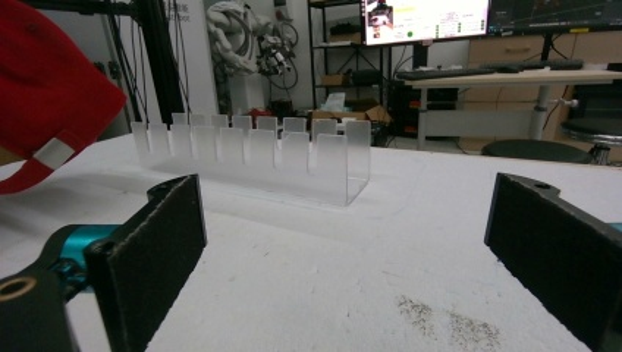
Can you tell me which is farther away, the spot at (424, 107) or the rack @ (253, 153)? I think the spot at (424, 107).
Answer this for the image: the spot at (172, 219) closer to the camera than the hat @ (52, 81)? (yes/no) yes
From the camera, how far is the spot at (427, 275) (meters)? 0.200 m, roughly.
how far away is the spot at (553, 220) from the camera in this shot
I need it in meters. About 0.072 m from the camera.
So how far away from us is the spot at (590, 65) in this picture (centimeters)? Close to 136.3 cm.
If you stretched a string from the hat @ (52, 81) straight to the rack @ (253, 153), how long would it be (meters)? 0.185 m or so.
